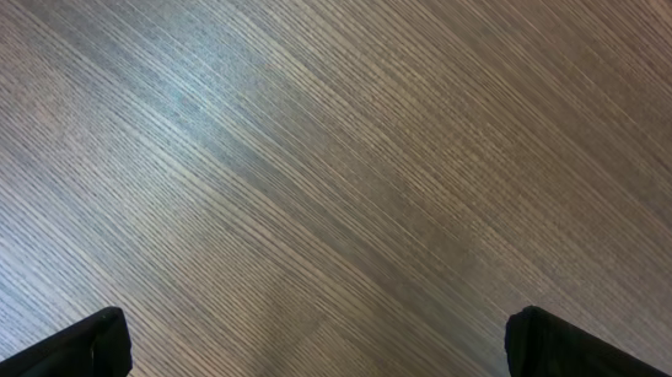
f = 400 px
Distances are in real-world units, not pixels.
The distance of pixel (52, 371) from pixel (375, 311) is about 0.179 m.
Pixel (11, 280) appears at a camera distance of 0.208 m.
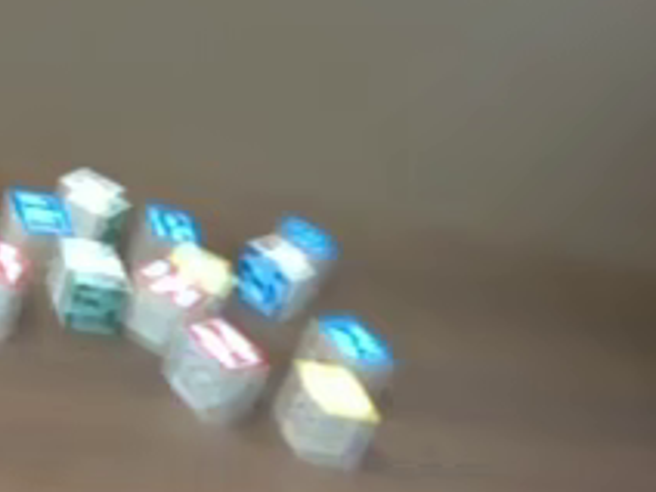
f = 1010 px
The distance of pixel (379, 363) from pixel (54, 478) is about 0.192 m.
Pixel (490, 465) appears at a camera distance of 0.528 m.
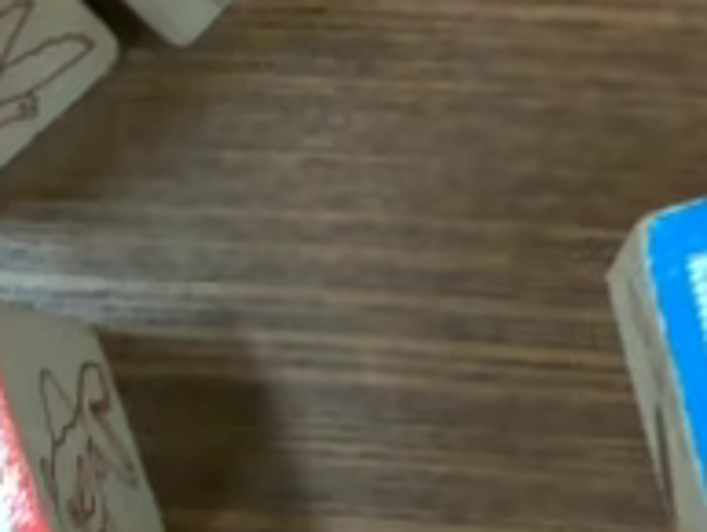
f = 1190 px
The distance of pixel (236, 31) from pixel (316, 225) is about 0.024 m.
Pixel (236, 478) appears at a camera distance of 0.130 m.
